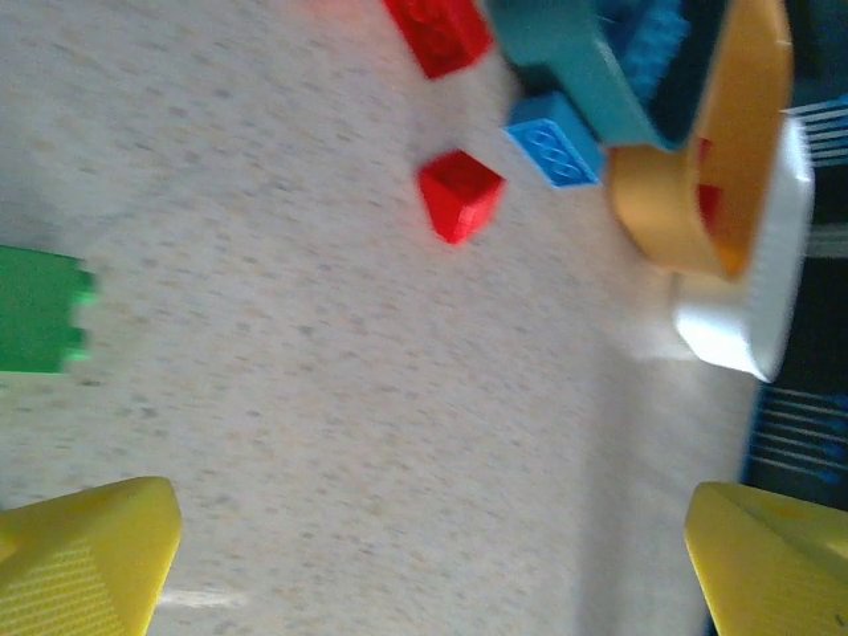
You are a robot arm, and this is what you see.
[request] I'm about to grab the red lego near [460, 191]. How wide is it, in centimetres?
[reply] 3.7 centimetres.
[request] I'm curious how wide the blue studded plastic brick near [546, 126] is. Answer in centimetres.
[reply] 3.6 centimetres.
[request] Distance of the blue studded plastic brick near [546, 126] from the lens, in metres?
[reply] 0.288 metres.
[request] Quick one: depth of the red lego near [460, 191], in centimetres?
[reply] 24.8 centimetres.
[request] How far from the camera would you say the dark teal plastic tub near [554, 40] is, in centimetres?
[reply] 25.8 centimetres.
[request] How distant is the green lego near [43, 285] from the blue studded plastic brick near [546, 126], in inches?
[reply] 9.8 inches.
